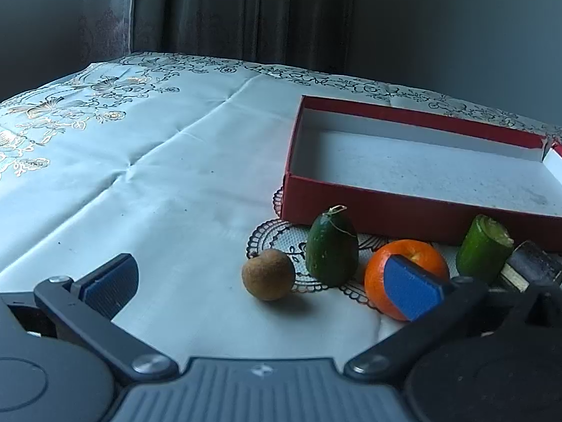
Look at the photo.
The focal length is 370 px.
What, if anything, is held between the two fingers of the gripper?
The gripper is not holding anything between its fingers.
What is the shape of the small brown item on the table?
Round, roughly spherical
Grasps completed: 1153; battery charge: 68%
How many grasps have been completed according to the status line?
According to the status line, 1153 grasps have been completed.
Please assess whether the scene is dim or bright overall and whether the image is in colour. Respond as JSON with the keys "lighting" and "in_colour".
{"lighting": "dim", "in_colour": true}
4 cm of clearance, enough for the brown longan at column 268, row 274? True or false?
True.
